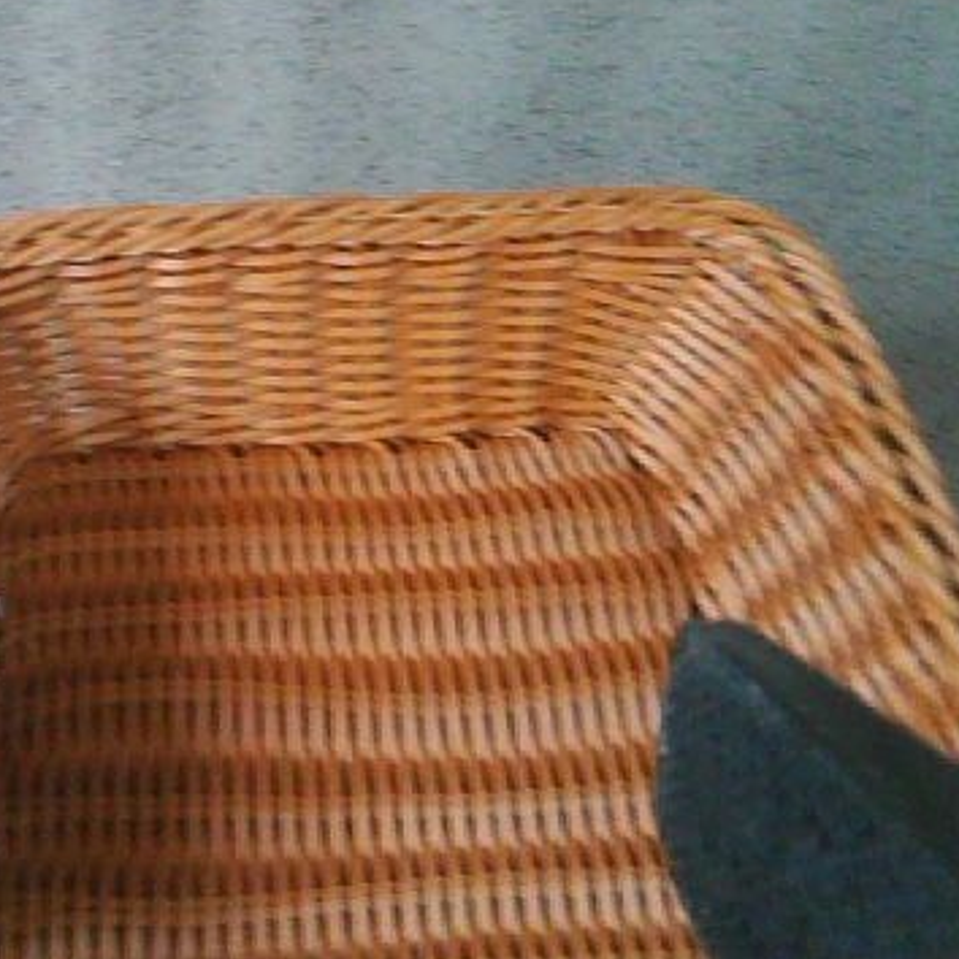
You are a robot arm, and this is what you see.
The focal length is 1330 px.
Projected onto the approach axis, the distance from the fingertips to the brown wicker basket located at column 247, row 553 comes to twenty centimetres.
